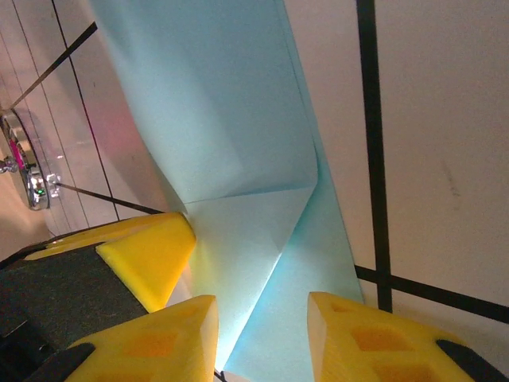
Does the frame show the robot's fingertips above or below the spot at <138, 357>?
above
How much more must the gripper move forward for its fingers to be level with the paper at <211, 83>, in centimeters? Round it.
4 cm
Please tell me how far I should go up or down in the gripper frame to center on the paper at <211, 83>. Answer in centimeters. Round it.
6 cm up
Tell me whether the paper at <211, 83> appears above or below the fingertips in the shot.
above
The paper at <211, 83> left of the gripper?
yes
